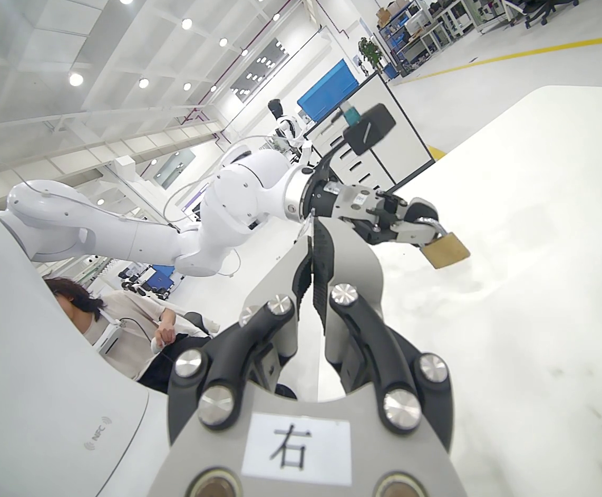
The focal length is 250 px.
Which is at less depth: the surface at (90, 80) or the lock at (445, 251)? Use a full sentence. Looking at the surface at (90, 80) and the lock at (445, 251), the camera sits closer to the lock at (445, 251).
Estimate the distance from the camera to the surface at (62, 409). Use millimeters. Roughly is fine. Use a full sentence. The surface at (62, 409) sits 277 millimetres from the camera.
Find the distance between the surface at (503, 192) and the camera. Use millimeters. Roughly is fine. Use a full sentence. The surface at (503, 192) sits 358 millimetres from the camera.
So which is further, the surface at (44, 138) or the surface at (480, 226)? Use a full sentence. Comparing how far the surface at (44, 138) and the surface at (480, 226) are from the camera, the farther is the surface at (44, 138).
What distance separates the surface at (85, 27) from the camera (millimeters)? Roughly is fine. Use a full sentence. The range from the camera to the surface at (85, 27) is 2695 millimetres.
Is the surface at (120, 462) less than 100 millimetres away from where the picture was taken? no
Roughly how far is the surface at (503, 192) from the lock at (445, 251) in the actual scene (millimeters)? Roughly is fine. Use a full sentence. A string stretched from the surface at (503, 192) to the lock at (445, 251) would measure 143 millimetres.
